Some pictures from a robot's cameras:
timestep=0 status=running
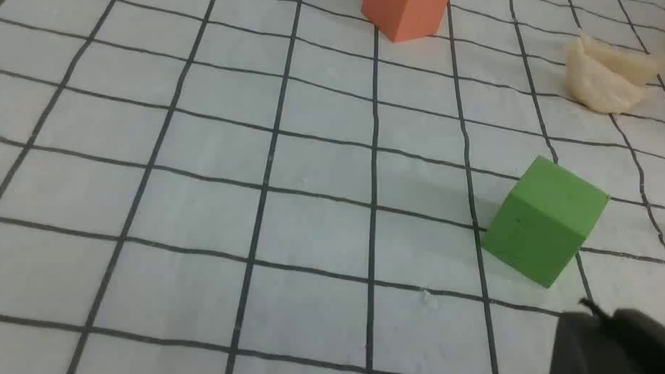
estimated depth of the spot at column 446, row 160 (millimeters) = 330
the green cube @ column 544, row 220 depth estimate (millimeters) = 260
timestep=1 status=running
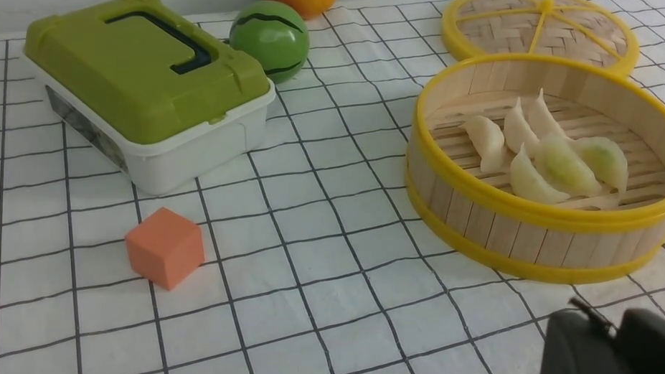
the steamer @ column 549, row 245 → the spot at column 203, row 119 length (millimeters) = 268
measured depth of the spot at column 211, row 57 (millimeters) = 511
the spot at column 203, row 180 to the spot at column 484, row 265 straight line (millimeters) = 236
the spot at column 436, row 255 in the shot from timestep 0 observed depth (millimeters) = 279
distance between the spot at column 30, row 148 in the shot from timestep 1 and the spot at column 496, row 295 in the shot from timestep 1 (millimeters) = 399
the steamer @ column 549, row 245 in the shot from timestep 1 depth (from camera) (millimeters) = 451
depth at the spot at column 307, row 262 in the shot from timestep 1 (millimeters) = 480
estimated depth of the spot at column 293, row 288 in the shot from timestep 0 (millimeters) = 249
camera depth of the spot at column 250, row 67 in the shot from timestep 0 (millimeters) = 346
